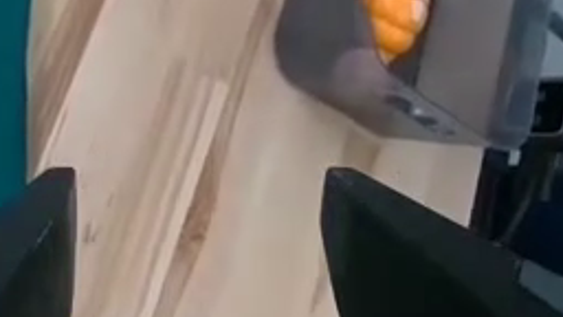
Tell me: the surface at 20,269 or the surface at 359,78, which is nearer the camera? surface at 20,269
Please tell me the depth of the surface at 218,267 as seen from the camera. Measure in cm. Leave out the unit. 39.5
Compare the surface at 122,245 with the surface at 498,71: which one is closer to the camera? surface at 122,245
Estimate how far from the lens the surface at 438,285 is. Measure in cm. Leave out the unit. 7.9
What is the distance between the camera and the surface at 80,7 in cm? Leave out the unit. 33.7
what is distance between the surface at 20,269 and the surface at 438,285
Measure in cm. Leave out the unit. 4.3
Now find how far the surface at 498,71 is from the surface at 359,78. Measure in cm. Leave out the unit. 12.4
